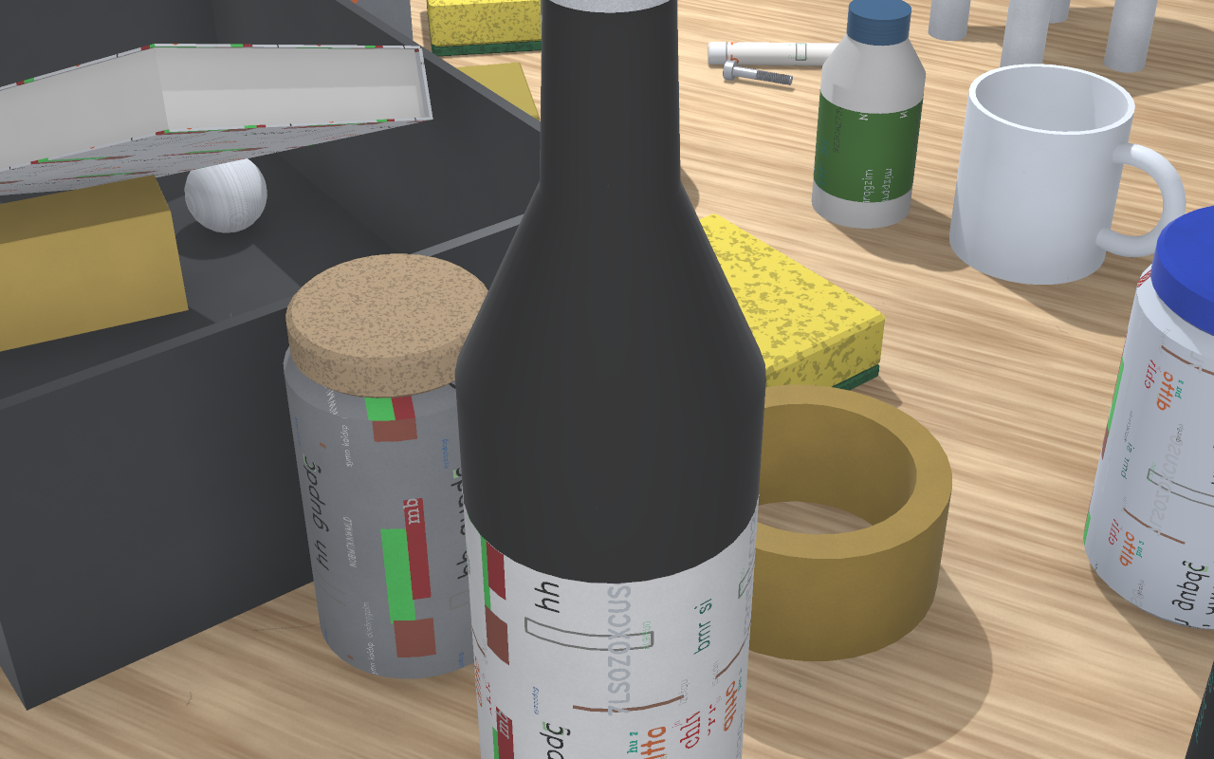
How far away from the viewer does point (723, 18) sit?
104.3cm

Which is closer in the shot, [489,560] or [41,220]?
[489,560]

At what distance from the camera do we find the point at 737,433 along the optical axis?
14.97 inches

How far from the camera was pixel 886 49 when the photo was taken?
78.0 centimetres

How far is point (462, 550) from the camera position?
53.7 centimetres

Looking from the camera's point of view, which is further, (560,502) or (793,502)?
(793,502)

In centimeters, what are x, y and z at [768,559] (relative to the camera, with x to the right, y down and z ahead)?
(5.5, 6.1, 55.3)

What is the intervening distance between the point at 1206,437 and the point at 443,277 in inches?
10.10

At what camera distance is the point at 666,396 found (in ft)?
1.203

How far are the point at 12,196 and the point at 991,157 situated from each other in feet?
1.626

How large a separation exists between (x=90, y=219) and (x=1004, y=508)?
1.349 feet

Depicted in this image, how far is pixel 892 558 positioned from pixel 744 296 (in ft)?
0.613

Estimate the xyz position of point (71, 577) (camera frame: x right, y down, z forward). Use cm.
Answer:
(-17.8, 6.6, 54.3)

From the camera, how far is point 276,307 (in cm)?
54.3

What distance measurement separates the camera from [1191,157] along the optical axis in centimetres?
88.7

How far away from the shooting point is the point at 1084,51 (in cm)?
100.0

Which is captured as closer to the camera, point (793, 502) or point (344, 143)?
point (793, 502)

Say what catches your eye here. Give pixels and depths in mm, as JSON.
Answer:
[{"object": "bolt", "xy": [753, 74], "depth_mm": 958}]
